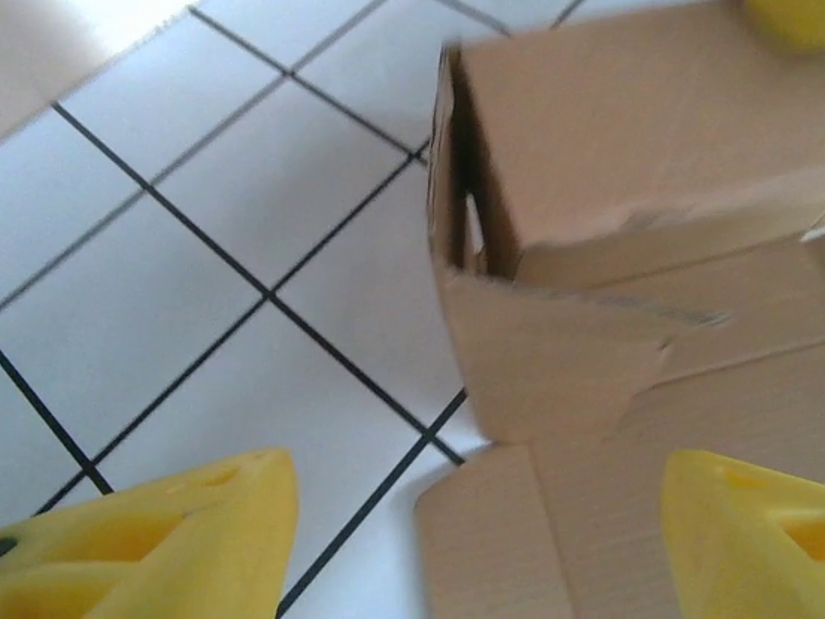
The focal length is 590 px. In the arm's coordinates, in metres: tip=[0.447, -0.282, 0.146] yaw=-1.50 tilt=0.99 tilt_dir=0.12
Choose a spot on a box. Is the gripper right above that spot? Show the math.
Box: pixel (675, 209)
Where the gripper would land: (505, 550)
Error right in the image ≈ 0.039 m
Error up in the image ≈ 0.048 m
Image right, in the arm's axes = (cos(yaw), sin(yaw)) = (cos(-1.50), sin(-1.50)) = (0.071, -0.997)
Image up, in the arm's axes = (-sin(yaw), cos(yaw)) = (0.997, 0.071)
Move = error right × image right + error up × image up = 0.039 × (0.071, -0.997) + 0.048 × (0.997, 0.071) = (0.051, -0.035) m
Goal = tip + move = (0.447, -0.282) + (0.051, -0.035) = (0.498, -0.317) m
Distance to move = √(0.051² + (-0.035)²) = 0.062 m
Lined up (within 0.02 m)? 0.062 ≥ 0.02, so no
